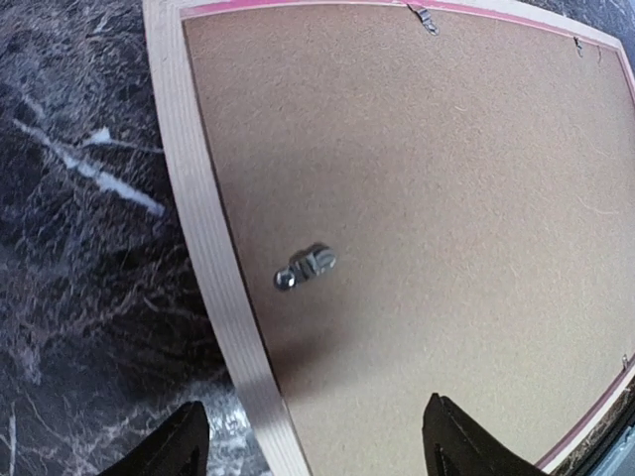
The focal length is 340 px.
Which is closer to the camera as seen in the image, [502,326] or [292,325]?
[292,325]

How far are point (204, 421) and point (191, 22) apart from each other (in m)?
0.155

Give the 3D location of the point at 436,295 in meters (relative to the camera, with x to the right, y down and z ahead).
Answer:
(0.060, 0.026, 0.151)

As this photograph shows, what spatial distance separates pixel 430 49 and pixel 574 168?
14.1 cm

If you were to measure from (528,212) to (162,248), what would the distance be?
0.630ft

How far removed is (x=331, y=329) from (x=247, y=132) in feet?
0.284

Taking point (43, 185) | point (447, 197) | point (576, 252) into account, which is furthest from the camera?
point (576, 252)

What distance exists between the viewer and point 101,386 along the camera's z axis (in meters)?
0.112

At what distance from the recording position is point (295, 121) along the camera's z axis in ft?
0.442

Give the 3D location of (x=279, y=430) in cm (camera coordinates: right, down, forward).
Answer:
(-1.2, 7.6, 12.1)

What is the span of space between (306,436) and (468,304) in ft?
0.331

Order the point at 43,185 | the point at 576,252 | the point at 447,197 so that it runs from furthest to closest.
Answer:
the point at 576,252 → the point at 447,197 → the point at 43,185

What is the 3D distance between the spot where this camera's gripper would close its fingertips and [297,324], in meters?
0.046

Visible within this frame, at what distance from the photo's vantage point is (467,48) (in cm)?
16.4

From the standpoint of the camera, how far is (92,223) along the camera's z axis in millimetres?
113

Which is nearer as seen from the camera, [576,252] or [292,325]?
[292,325]

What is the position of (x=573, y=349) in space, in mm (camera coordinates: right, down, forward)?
(194, 81, 188)

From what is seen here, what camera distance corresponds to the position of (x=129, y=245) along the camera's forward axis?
0.117 m

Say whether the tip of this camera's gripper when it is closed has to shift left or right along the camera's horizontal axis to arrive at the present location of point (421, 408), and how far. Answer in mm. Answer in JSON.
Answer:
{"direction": "right", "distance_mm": 53}

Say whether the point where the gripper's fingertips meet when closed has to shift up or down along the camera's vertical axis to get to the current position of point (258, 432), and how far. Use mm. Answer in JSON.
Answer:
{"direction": "down", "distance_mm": 22}

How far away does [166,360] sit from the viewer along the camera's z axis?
12.1 centimetres

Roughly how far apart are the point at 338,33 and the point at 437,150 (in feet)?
0.241

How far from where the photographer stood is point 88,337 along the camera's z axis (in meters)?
0.112

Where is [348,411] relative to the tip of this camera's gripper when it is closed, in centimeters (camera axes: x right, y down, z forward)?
(1.5, 2.3, 4.6)

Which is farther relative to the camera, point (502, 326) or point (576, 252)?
point (576, 252)

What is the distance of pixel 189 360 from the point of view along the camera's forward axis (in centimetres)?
12.3

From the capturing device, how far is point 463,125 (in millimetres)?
159
